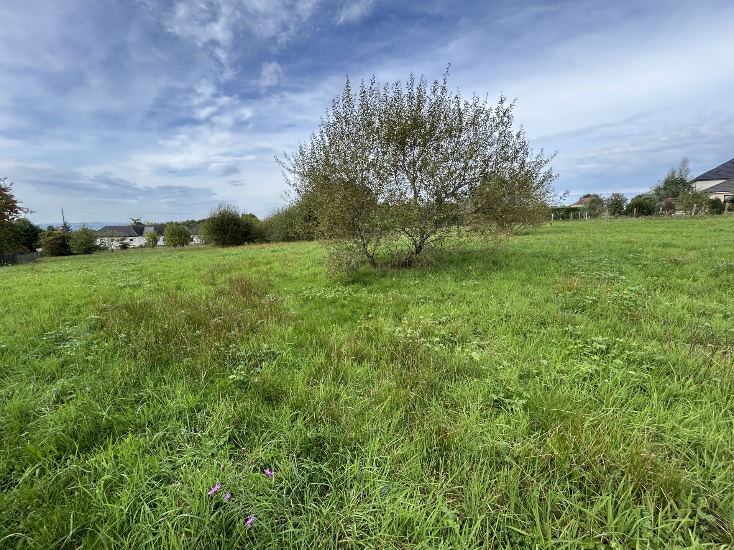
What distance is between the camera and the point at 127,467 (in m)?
1.86

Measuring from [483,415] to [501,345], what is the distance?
1302mm

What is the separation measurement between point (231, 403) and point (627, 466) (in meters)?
2.88

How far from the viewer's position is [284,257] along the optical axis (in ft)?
44.3

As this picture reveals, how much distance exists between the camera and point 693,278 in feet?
19.3

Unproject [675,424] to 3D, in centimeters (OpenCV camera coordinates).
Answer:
(227, 110, 202)

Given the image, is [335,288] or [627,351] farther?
[335,288]

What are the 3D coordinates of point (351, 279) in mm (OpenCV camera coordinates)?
(-410, 111, 7390)

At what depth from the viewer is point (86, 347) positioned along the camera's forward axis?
3.51 m

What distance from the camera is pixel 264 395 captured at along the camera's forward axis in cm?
259

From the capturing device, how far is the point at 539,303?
4.86 m

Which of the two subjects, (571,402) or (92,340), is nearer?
(571,402)

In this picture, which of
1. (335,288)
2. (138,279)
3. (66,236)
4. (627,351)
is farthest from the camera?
(66,236)

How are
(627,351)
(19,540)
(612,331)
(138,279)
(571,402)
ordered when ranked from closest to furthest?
(19,540) < (571,402) < (627,351) < (612,331) < (138,279)

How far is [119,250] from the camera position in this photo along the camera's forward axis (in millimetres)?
46308

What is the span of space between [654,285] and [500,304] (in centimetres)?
347

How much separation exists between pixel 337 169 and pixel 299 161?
1.81m

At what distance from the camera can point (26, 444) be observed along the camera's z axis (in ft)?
6.47

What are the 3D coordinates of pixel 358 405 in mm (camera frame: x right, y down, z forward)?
(-67, 1126, 2414)

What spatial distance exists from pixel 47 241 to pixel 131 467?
199 feet

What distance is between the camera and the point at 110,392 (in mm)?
2577

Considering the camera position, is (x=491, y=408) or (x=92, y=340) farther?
(x=92, y=340)

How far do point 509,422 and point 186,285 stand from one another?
26.0 ft
